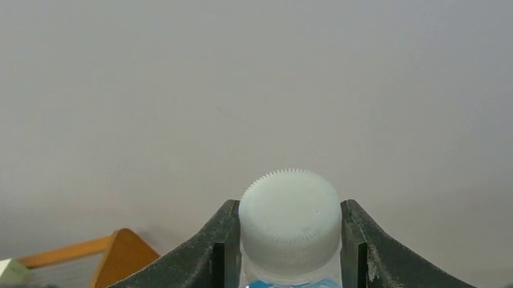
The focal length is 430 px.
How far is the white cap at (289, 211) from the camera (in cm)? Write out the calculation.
True size ≈ 3.4 cm
Endpoints: (289, 169), (289, 282)
Size in pixels = 282 - 169 = 113 px
Distance from the camera = focal length × true size / size in pixels = 430 × 3.4 / 113 = 12.9 cm
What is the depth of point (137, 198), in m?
0.526
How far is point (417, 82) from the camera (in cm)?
33.9
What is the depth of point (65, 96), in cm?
42.1
